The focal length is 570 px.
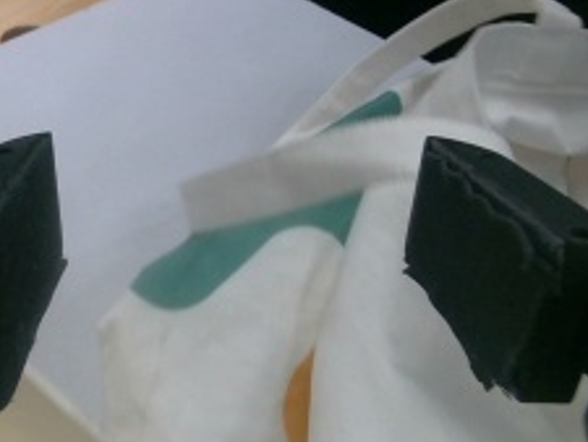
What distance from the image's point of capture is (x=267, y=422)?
0.249 meters

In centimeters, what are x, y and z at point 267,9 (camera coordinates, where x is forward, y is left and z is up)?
(56.9, 2.8, 21.0)

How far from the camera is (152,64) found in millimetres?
461

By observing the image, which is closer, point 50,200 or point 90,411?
point 50,200

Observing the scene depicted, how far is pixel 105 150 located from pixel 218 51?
167mm

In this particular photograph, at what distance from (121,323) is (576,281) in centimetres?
23.8

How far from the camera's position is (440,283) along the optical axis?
0.108 metres

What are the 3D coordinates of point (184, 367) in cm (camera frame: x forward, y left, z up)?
(26.3, 5.2, -6.9)

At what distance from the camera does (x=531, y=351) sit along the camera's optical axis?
0.087 metres

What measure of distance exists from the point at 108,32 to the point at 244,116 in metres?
0.151

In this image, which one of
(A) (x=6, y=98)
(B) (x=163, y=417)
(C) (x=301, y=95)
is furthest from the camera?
(C) (x=301, y=95)

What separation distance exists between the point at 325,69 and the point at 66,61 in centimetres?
22.3

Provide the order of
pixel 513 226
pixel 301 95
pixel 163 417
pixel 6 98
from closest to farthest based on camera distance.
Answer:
pixel 513 226
pixel 163 417
pixel 6 98
pixel 301 95

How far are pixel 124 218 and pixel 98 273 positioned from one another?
1.77 inches

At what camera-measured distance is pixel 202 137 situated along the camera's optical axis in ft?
1.359

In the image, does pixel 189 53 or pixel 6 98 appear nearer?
pixel 6 98

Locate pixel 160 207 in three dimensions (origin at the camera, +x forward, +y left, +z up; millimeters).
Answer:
(358, 86, 8)

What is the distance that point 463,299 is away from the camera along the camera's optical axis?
10.1 centimetres

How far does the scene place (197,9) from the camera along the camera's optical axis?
0.538 m

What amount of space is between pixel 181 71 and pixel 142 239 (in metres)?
0.185

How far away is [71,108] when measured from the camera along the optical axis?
1.313 ft

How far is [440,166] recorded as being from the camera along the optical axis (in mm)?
107
